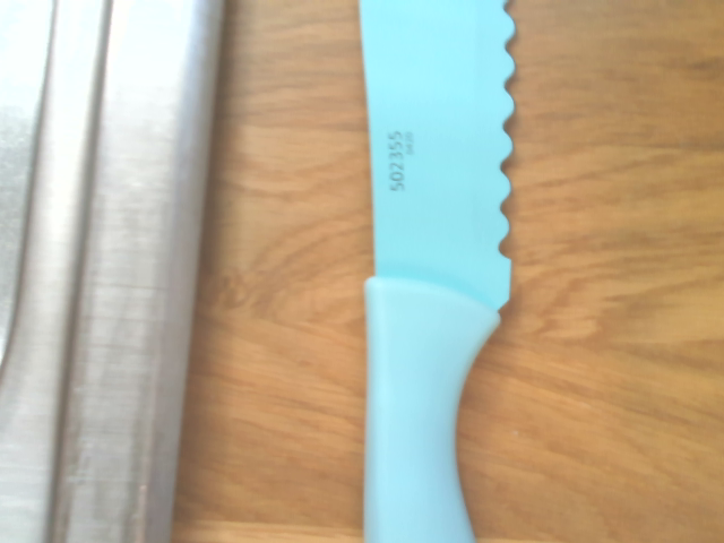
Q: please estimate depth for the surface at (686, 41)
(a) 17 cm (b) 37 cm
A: (a) 17 cm
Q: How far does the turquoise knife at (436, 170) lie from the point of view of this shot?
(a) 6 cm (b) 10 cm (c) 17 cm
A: (c) 17 cm
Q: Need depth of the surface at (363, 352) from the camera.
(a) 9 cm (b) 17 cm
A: (b) 17 cm
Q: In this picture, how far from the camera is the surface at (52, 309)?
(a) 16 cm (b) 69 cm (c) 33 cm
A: (a) 16 cm
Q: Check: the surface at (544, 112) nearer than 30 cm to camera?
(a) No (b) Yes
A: (b) Yes
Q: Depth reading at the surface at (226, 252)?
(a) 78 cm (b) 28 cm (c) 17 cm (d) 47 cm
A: (c) 17 cm
